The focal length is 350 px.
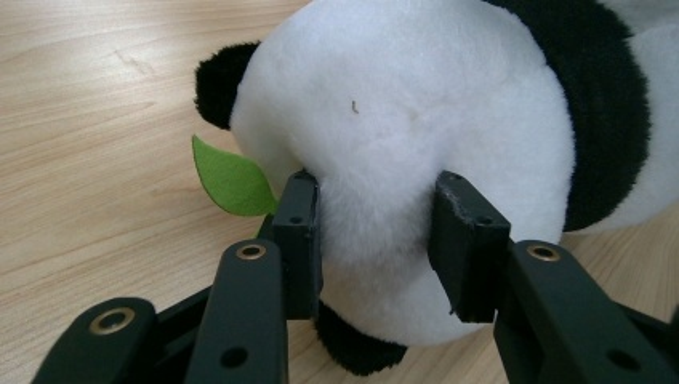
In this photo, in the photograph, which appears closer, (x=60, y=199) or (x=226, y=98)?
(x=226, y=98)

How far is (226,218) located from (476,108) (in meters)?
0.122

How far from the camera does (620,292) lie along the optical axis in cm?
21.0

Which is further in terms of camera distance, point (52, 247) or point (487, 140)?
point (52, 247)

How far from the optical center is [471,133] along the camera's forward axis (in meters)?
0.095

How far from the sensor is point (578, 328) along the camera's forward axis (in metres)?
0.050

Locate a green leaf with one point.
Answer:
(233, 176)

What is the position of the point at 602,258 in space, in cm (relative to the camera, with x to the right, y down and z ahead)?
(17.0, 4.3, 22.3)

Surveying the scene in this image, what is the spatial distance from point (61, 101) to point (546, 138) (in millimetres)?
223

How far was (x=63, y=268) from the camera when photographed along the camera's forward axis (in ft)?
0.445

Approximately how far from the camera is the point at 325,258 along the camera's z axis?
0.098 metres

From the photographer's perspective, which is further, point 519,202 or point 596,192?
point 596,192

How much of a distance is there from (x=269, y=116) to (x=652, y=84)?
12.2cm

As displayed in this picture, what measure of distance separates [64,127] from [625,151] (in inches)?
9.53

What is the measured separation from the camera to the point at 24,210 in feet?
0.472

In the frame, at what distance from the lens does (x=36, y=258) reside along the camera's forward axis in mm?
135

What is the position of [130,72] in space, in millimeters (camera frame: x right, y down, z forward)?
(-124, -71, 204)

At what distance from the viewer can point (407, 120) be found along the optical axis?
91 millimetres
